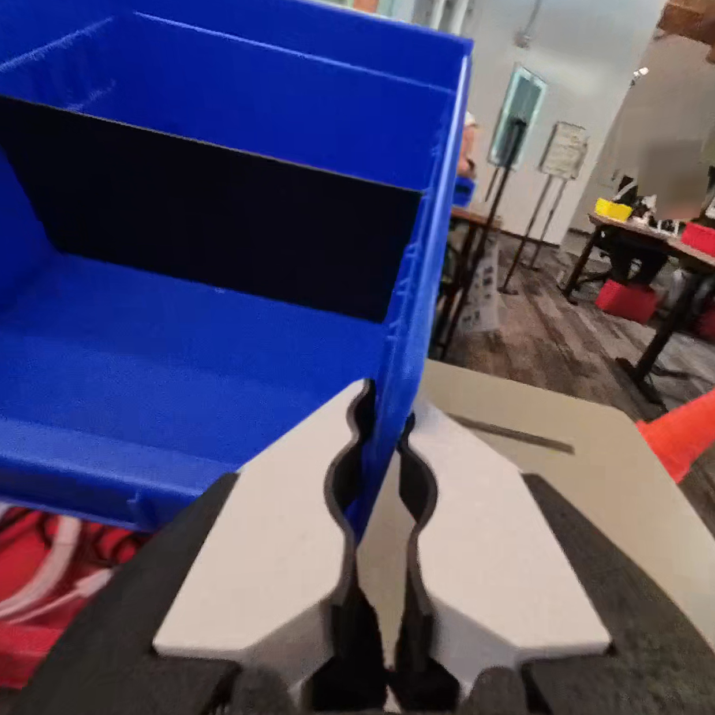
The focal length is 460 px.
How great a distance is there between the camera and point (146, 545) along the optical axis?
3.03 inches

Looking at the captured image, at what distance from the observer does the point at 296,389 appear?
22.6 centimetres

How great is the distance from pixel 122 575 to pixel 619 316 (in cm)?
476.3

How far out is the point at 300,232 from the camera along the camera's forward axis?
23.5 centimetres

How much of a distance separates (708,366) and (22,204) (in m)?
4.280

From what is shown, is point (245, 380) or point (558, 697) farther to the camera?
point (245, 380)

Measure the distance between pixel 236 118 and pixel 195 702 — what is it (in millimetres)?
345

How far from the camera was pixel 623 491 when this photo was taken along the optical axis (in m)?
0.509

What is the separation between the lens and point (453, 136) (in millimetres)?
197

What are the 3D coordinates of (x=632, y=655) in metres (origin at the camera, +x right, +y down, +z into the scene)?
(0.037, 0.040, 0.054)

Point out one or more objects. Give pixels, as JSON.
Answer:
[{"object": "white cable", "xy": [12, 591]}, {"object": "table", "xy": [586, 504]}]

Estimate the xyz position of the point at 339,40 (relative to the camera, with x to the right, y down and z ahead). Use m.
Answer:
(-0.008, -0.178, 0.305)

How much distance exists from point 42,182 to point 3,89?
0.041m

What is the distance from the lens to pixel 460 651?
62 mm

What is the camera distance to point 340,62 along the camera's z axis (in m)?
0.309

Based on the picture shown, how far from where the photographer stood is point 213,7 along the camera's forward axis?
309mm
